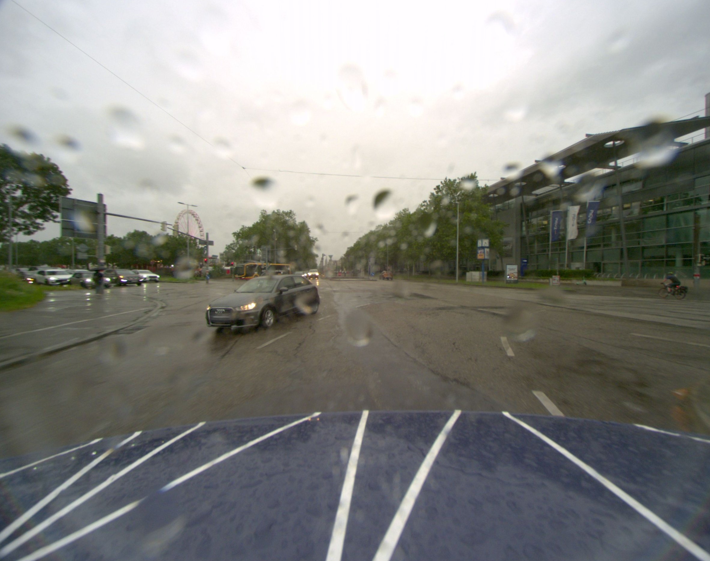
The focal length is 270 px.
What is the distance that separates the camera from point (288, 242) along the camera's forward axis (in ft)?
237

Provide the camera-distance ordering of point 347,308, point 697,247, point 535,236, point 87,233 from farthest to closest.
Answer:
1. point 535,236
2. point 697,247
3. point 87,233
4. point 347,308

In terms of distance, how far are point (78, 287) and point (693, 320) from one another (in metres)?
34.0

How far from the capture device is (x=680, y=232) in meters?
44.4

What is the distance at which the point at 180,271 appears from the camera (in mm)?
64076

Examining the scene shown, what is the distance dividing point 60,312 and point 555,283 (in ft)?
111

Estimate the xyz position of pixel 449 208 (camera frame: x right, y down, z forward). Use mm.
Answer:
(14941, -11225, 41602)

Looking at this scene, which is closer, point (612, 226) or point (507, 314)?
point (507, 314)

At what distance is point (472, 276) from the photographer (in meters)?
39.2

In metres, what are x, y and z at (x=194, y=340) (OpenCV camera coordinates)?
(-3.95, 1.47, 6.96)

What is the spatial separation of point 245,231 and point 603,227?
6795 cm

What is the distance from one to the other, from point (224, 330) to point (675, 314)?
50.0 ft

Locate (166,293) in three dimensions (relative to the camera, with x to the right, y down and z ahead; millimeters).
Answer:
(-13248, 884, 19918)

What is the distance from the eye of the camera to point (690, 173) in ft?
101

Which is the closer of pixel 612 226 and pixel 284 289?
pixel 284 289

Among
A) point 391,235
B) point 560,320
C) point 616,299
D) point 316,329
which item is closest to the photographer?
point 316,329

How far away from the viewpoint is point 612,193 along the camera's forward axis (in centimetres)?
3965

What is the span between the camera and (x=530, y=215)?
55456 millimetres

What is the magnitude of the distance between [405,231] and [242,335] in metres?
54.3

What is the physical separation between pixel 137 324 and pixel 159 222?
1847cm

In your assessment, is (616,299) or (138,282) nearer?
(616,299)

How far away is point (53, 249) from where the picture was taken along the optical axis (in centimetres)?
7153

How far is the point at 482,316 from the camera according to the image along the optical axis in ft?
29.0
